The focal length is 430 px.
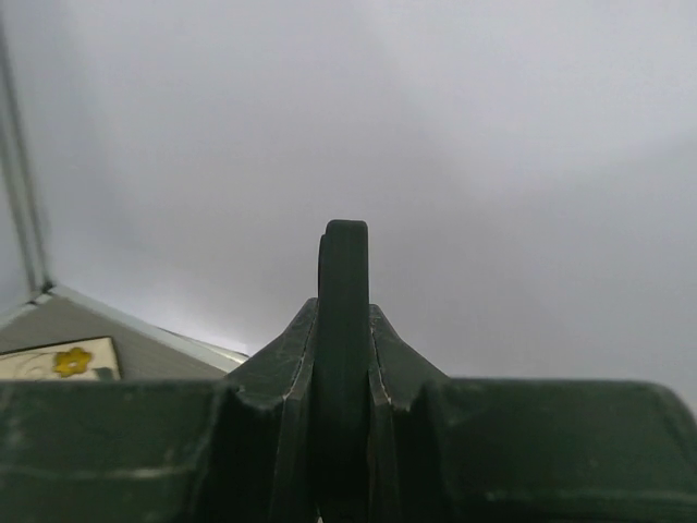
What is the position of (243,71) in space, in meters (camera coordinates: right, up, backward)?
(-0.118, 0.210, -0.469)

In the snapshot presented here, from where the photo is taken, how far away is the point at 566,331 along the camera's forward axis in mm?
514

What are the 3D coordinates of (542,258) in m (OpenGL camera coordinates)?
(0.216, 0.003, -0.477)

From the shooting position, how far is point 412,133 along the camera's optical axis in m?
0.449

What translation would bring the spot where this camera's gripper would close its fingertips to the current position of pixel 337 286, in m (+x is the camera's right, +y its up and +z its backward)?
(0.000, 0.012, 0.045)

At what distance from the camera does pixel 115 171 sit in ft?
1.949

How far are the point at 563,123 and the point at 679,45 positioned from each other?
0.325ft

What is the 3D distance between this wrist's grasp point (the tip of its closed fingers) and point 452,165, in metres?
0.345

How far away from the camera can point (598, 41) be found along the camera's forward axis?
1.193 feet

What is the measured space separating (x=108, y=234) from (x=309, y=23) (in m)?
0.458

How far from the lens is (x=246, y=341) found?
69.3cm

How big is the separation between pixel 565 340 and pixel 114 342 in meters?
0.634

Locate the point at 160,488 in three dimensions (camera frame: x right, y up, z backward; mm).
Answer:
(-13, -16, -30)

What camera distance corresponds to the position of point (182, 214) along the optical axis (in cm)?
59.8

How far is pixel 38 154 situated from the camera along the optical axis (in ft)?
2.025

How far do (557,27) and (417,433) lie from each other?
1.416ft

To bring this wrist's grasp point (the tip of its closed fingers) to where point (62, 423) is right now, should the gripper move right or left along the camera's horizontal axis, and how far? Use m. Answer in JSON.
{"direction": "left", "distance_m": 0.019}

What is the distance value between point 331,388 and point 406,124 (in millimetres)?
402

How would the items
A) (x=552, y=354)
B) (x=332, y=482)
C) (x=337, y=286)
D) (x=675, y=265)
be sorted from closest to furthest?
(x=332, y=482), (x=337, y=286), (x=675, y=265), (x=552, y=354)

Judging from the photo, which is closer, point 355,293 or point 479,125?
point 355,293

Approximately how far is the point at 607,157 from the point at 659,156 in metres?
0.043

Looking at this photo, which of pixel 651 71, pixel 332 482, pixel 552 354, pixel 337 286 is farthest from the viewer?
pixel 552 354

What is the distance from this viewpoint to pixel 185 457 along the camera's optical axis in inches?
1.29

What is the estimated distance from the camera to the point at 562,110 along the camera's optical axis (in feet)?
1.303

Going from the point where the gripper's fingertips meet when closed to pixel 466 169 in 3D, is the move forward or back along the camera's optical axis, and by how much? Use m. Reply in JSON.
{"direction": "forward", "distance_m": 0.302}

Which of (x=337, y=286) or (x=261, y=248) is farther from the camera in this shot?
(x=261, y=248)

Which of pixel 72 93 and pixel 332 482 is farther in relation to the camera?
pixel 72 93
